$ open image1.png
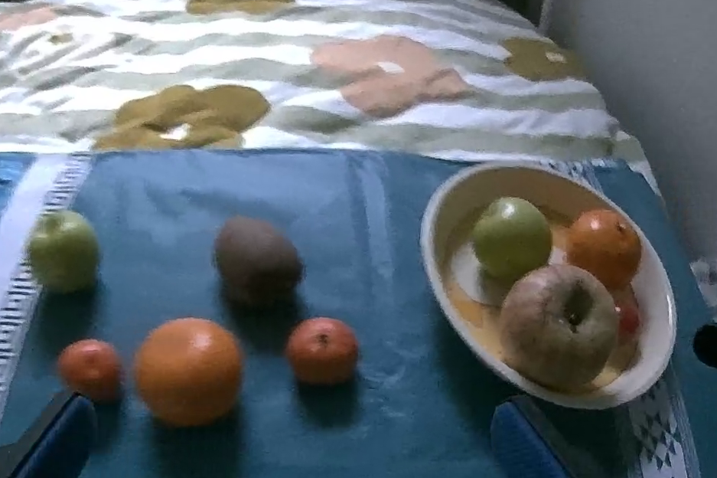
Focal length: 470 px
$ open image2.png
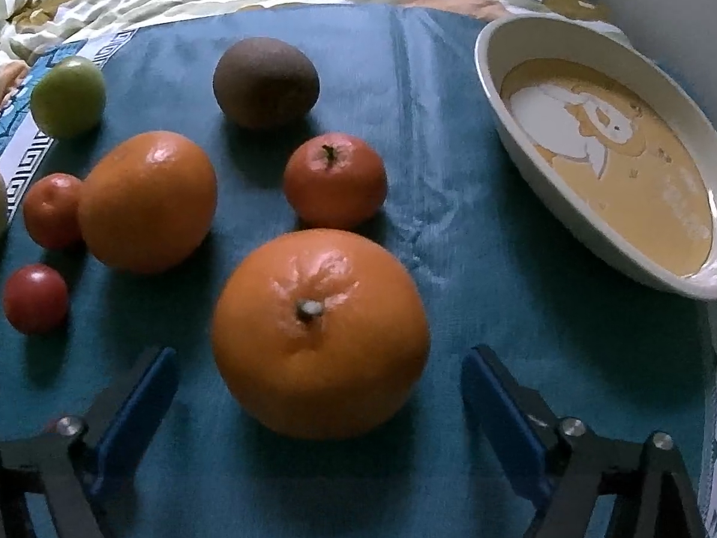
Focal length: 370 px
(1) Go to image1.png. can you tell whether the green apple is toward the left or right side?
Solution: Left.
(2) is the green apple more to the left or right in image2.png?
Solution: Left.
